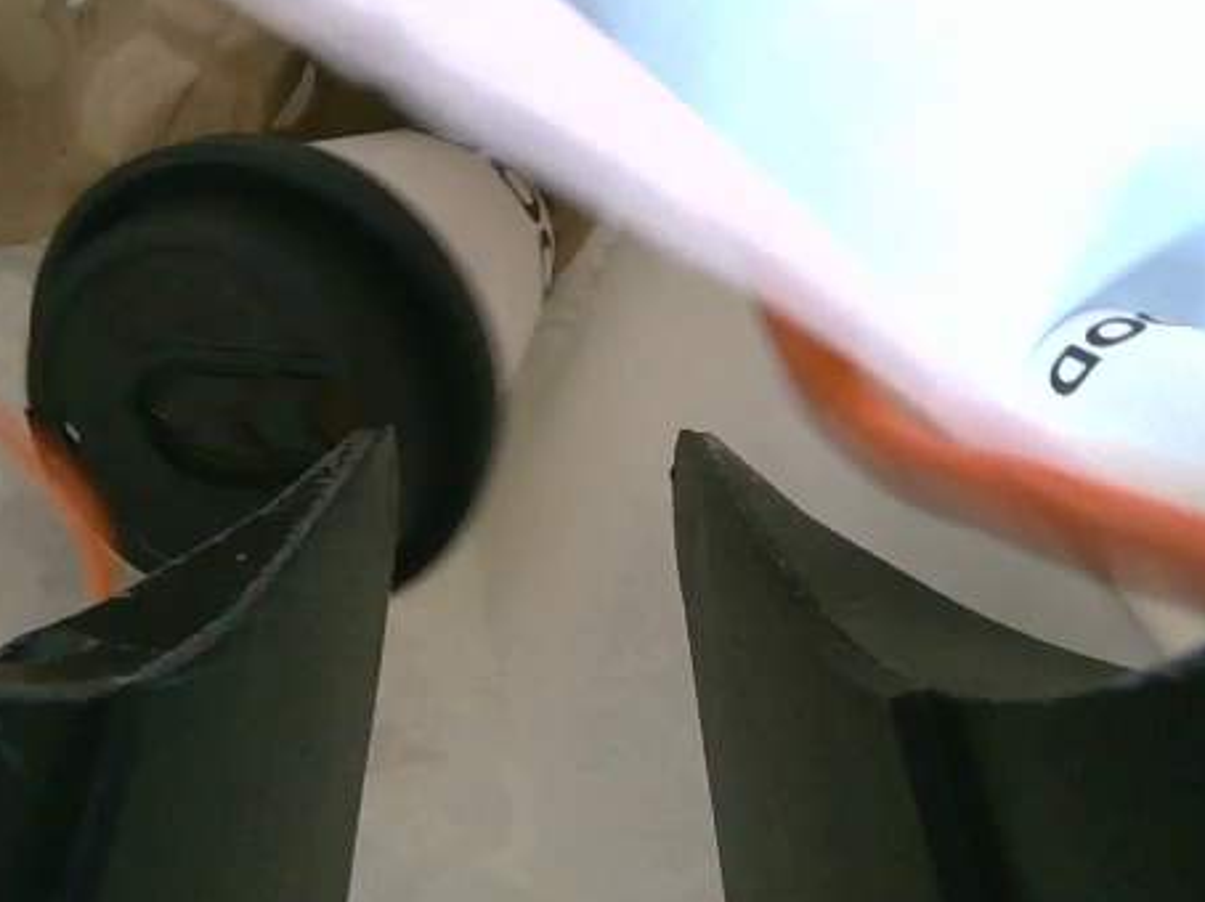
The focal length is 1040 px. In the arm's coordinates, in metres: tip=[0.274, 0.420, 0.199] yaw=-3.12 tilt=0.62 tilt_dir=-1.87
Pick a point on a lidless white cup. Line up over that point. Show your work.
Lidless white cup: at (1185, 415)
Where the gripper would land: (405, 197)
Offset right in the picture ~ 0.230 m
Offset up in the picture ~ -0.065 m
Picture right, in the arm's axes = (cos(yaw), sin(yaw)) = (cos(-3.12), sin(-3.12)) = (-1.000, -0.022)
Picture up, in the arm's axes = (-sin(yaw), cos(yaw)) = (0.022, -1.000)
Move = offset right * picture right + offset up * picture up = 0.230 * (-1.000, -0.022) + (-0.065) * (0.022, -1.000) = (-0.231, 0.060) m
Goal = tip + move = (0.274, 0.420) + (-0.231, 0.060) = (0.043, 0.480) m
Distance to move = sqrt((-0.231)**2 + 0.060**2) = 0.239 m
Lined up to begin with (within 0.02 m)? 0.239 >= 0.02, so no
